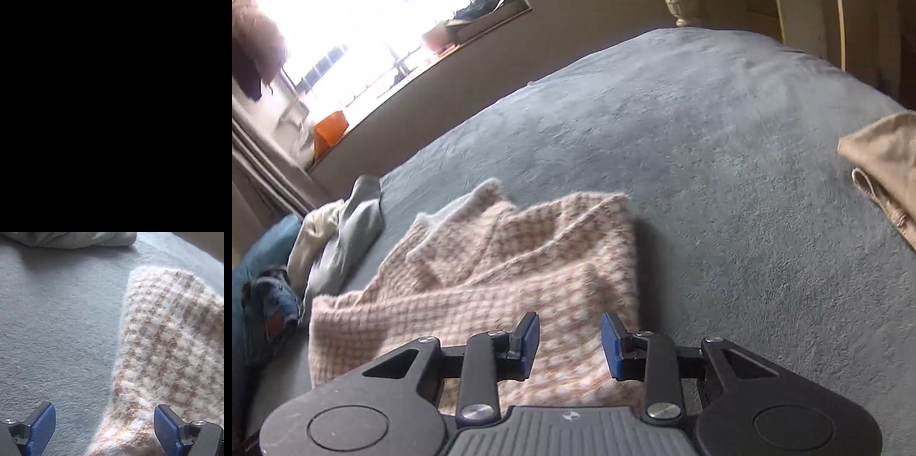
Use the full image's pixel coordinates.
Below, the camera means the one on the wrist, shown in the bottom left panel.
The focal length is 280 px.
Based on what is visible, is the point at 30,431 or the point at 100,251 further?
the point at 100,251

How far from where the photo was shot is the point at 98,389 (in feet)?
0.72

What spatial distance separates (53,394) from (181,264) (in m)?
0.45

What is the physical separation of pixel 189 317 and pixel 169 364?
42 mm

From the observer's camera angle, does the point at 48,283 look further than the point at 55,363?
Yes

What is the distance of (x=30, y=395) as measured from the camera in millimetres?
185

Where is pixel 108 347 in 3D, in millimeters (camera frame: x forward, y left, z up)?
(260, 4, -4)

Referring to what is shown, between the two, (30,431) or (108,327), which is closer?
(30,431)

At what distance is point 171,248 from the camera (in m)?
0.61

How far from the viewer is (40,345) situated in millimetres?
223

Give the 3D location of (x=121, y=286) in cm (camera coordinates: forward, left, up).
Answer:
(35.7, -1.2, 7.3)

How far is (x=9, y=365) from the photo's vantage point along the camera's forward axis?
0.19m

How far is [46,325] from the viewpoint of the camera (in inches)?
9.53

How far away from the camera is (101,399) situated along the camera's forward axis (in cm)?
21.2

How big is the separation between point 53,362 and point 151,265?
1.036 ft

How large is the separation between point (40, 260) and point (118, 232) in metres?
0.19

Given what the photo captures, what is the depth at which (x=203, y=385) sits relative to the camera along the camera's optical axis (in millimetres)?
183

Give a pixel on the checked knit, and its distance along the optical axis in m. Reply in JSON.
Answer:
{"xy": [183, 360], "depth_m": 0.184}
